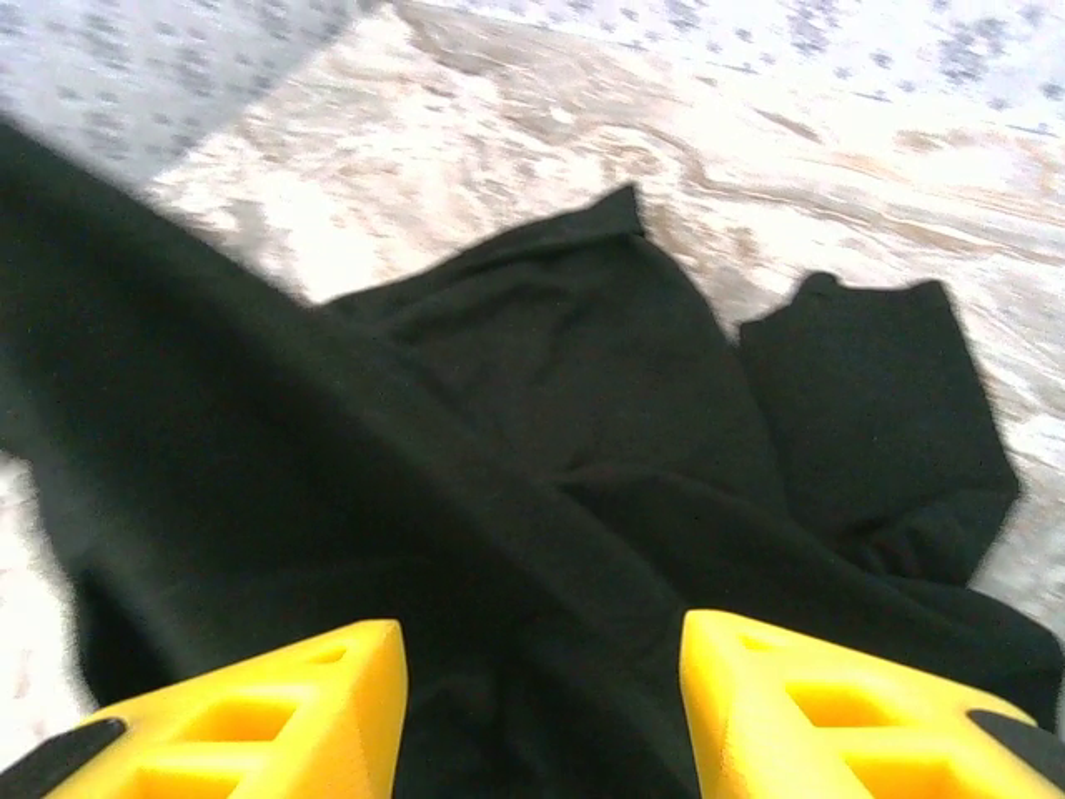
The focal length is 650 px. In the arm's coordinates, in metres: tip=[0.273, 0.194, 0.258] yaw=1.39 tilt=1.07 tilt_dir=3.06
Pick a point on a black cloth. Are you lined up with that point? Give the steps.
Black cloth: at (516, 450)
Going straight down, the gripper lands at: (640, 787)
Gap right in the picture ≈ -0.050 m
Gap up in the picture ≈ 0.164 m
Picture right, in the arm's axes = (cos(yaw), sin(yaw)) = (cos(1.39), sin(1.39)) = (0.180, 0.984)
Picture up, in the arm's axes = (-sin(yaw), cos(yaw)) = (-0.984, 0.180)
Move = gap right × picture right + gap up × picture up = -0.050 × (0.180, 0.984) + 0.164 × (-0.984, 0.180) = (-0.170, -0.020) m
New position = tip + move = (0.273, 0.194) + (-0.170, -0.020) = (0.103, 0.174) m
Distance to move = √((-0.170)² + (-0.020)²) = 0.171 m
Lined up (within 0.02 m)? 0.171 ≥ 0.02, so no
